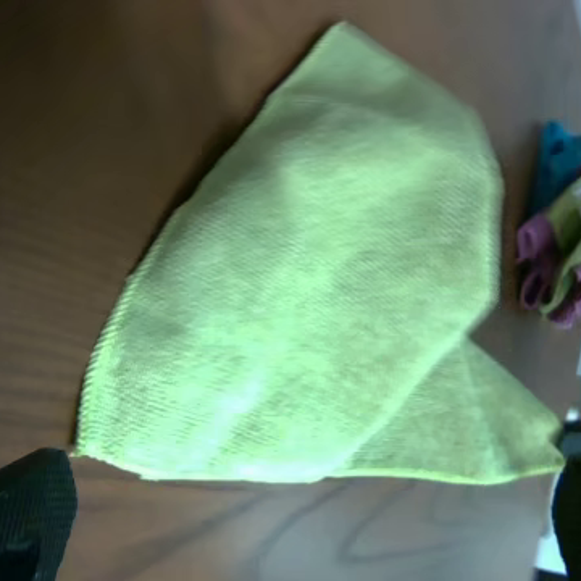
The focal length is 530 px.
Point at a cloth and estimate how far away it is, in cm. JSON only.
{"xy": [289, 370], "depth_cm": 21.8}
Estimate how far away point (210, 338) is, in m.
0.20
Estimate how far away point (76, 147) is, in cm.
16.3
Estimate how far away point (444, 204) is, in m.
0.20
